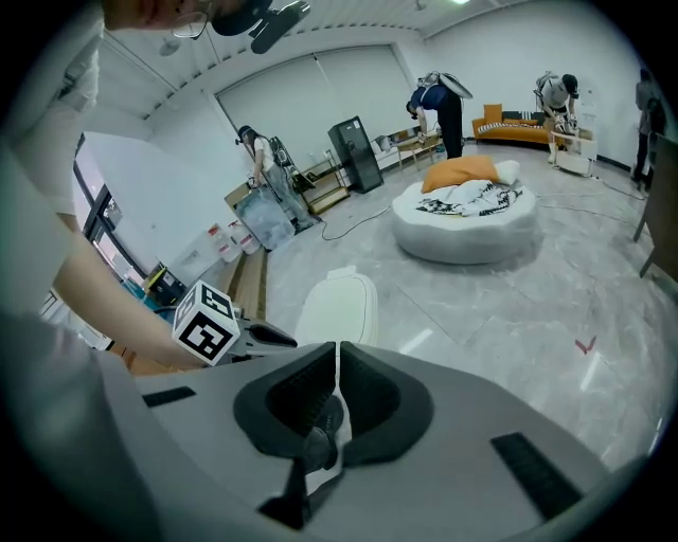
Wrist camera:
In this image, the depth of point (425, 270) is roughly 86.3 centimetres.
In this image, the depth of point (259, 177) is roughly 166.9 centimetres.
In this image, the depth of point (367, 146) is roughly 192.7 centimetres.
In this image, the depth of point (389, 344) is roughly 66.4 centimetres.
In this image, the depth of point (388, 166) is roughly 274.1 centimetres.
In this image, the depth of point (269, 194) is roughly 184.0 centimetres.
